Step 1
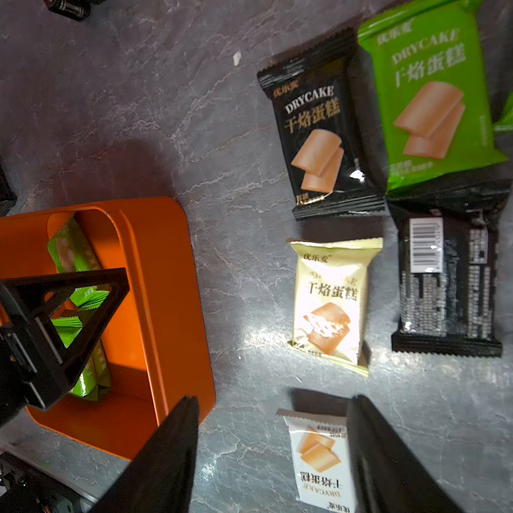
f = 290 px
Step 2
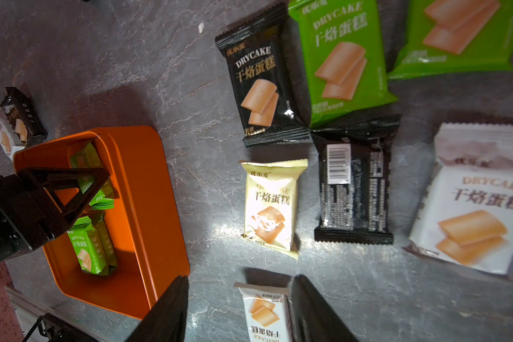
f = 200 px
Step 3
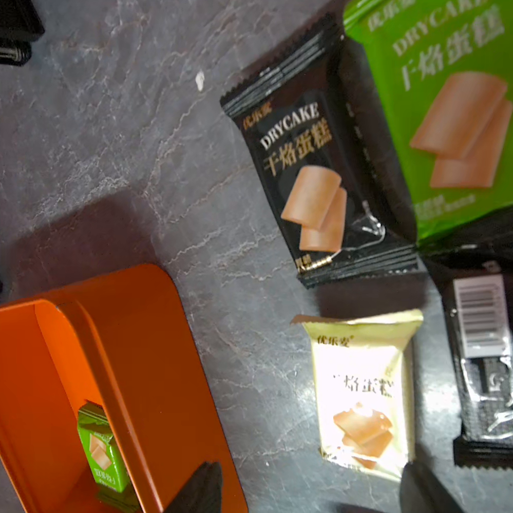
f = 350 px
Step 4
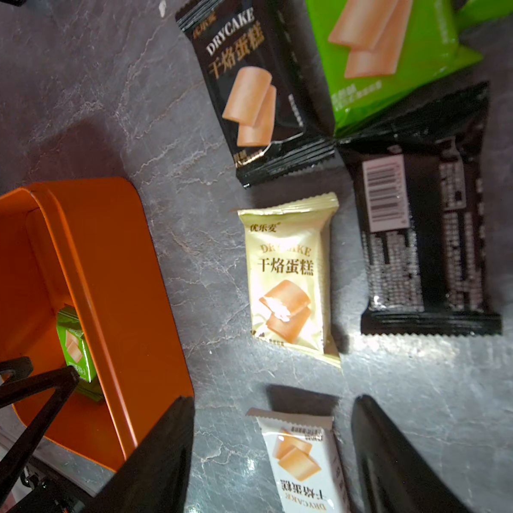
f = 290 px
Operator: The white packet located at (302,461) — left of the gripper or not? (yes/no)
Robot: No
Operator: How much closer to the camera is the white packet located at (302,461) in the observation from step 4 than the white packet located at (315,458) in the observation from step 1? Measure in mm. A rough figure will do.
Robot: 33 mm
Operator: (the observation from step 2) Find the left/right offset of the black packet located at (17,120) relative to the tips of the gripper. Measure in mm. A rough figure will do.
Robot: Left: 333 mm
